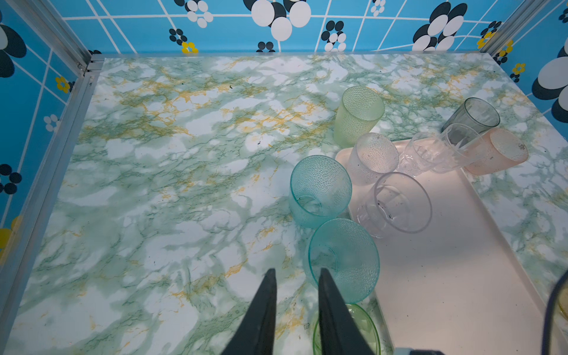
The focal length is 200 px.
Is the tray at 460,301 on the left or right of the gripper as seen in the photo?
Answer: Hmm, right.
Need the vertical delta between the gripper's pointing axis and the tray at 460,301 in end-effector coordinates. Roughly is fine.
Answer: Move 23cm down.
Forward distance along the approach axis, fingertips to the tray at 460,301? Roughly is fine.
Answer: The tray at 460,301 is 12cm ahead.
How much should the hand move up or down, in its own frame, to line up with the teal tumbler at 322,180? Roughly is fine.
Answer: The up/down offset of the teal tumbler at 322,180 from the tool axis, in the tool frame, is 7cm down.
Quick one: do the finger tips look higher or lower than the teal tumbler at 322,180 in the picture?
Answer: In the picture, the finger tips appear lower than the teal tumbler at 322,180.
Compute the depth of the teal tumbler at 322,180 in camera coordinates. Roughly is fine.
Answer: It's about 31cm away.
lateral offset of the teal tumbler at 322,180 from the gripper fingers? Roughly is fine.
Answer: Roughly 5cm to the right for the teal tumbler at 322,180.
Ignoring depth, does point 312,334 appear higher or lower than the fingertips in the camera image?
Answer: In the camera image, point 312,334 appears lower than the fingertips.
